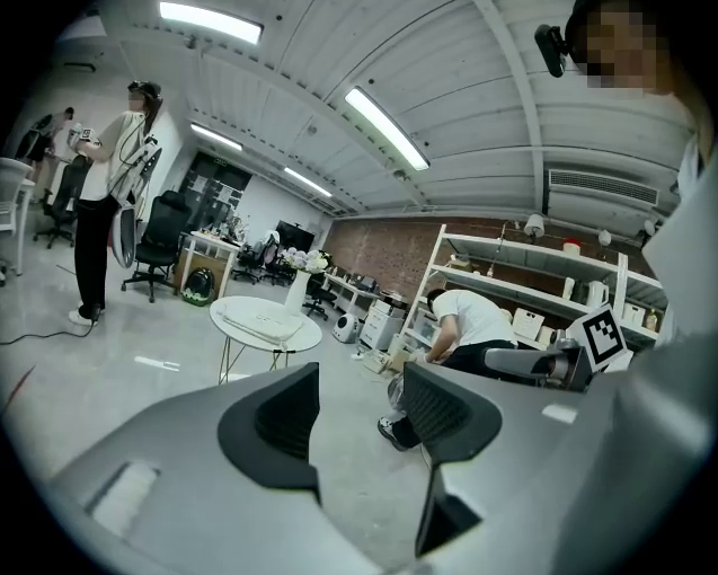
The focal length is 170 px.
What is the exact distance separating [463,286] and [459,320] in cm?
155.1

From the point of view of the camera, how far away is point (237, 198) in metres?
3.872

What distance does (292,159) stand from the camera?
3.124 metres

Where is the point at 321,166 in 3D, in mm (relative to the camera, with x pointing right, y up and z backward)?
(-823, 2624, -3176)

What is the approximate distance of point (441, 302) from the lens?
40.00 inches

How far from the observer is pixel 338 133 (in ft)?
6.766

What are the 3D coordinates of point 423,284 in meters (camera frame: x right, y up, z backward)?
(0.790, 0.033, -2.013)

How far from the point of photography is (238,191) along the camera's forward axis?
3.807 m

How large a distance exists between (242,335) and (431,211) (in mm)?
3327

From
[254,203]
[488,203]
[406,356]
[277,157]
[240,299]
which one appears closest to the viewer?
[240,299]

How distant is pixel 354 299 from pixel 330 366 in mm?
1431

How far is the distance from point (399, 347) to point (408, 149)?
7.440 feet

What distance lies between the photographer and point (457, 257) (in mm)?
1956

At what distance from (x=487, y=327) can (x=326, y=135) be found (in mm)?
3274

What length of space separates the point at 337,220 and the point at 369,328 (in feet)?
14.289

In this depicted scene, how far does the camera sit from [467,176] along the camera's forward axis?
6.353ft

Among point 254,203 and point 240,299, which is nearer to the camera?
point 240,299

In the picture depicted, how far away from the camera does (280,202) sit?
439.6cm

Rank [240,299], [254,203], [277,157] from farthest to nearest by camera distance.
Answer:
[254,203]
[277,157]
[240,299]

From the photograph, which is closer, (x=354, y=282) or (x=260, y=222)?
(x=354, y=282)

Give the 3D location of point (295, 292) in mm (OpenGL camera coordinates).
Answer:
(-327, -27, -857)

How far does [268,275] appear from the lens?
4264mm

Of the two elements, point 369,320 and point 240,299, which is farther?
point 369,320
